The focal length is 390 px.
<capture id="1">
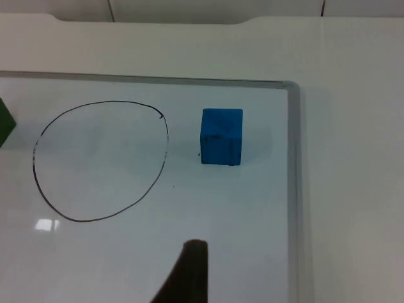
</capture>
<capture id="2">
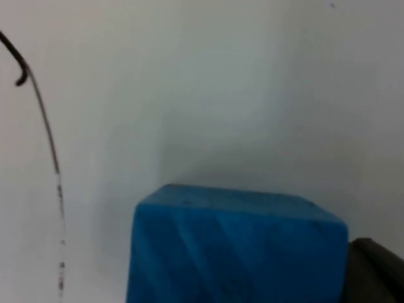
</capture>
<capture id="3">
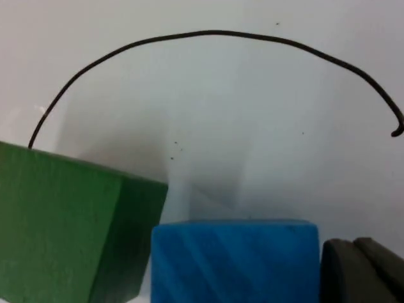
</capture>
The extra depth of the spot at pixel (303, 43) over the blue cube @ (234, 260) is 2.2 inches.
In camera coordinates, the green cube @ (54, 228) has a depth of 4.7 inches.
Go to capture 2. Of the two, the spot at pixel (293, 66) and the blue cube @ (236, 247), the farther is the spot at pixel (293, 66).
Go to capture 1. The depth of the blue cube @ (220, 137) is 17.2 inches.
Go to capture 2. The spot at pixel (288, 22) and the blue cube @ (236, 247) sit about 3.2 inches from each other.
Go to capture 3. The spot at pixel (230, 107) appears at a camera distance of 6.5 inches.
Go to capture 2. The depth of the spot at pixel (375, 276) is 3.6 inches.
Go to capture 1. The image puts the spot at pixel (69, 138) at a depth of 20.5 inches.
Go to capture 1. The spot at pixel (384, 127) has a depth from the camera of 19.8 inches.
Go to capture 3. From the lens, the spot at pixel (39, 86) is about 7.3 inches away.
